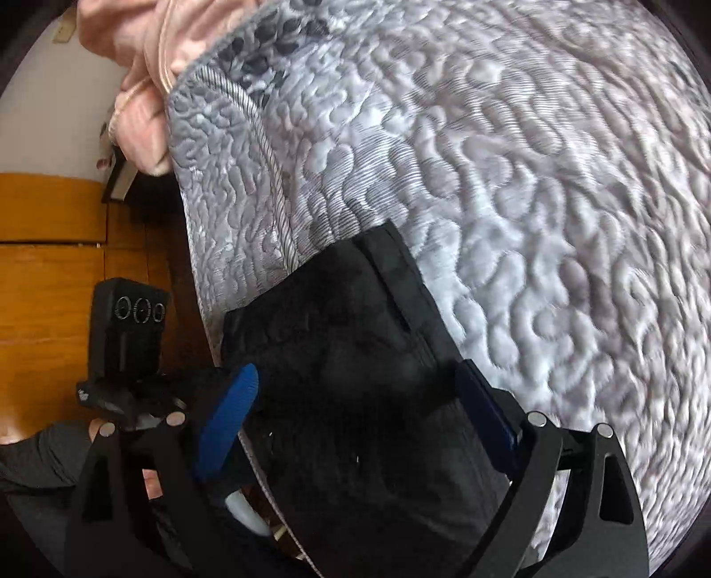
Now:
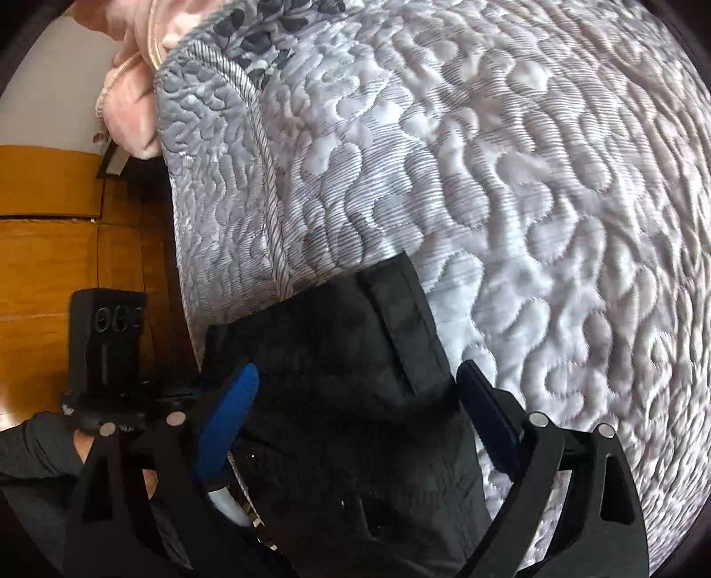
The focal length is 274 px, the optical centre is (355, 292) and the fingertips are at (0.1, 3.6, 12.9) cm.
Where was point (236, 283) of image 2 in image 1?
[250, 276]
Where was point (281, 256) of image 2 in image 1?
[291, 245]
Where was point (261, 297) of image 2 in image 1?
[274, 283]
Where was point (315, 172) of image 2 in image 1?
[315, 171]
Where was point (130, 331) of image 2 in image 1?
[151, 324]
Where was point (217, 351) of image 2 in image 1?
[233, 335]
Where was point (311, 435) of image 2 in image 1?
[325, 399]
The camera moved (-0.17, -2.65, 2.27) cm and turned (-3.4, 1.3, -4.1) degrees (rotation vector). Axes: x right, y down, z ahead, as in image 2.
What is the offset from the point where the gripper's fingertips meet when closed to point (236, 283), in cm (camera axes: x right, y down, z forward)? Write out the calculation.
In image 1: (250, 276)
Lens distortion: small
With the camera's turn undone = (250, 276) rotated by (3.4, -1.3, 4.1) degrees = (244, 252)
Shift in y = 252 − 283 = -31 px
Pixels from centre = 252 − 292 = -40 px
Depth = (focal length × move down − pixels from centre × move ahead) ÷ shift = (274 × (-2.65) − (-40) × 2.27) ÷ (-31) = (-726.1 − (-90.8)) ÷ (-31) = -635.3 ÷ (-31) = 20.5 cm
Right of the camera ≈ -9.6 cm
Down from the camera ≈ -0.7 cm
From the fingertips = (right, down, depth) − fingertips = (-9.6, -0.7, 20.5) − (0.1, 3.6, 12.9) = (-9.7, -4.3, 7.6) cm
Is that point where the fingertips would close? no
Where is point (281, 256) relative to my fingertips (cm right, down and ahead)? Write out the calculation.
In image 1: (291, 245)
Lens distortion: small
With the camera's turn undone = (291, 245) rotated by (3.4, -1.3, 4.1) degrees = (288, 223)
Shift in y = 223 − 256 = -33 px
Pixels from centre = 223 − 292 = -69 px
Depth = (focal length × move down − pixels from centre × move ahead) ÷ shift = (274 × (-2.65) − (-69) × 2.27) ÷ (-33) = (-726.1 − (-156.63)) ÷ (-33) = -569.47 ÷ (-33) = 17.3 cm
Right of the camera ≈ -4.8 cm
Down from the camera ≈ -2.3 cm
From the fingertips = (right, down, depth) − fingertips = (-4.8, -2.3, 17.3) − (0.1, 3.6, 12.9) = (-4.9, -5.9, 4.4) cm
Is that point where the fingertips would close? no
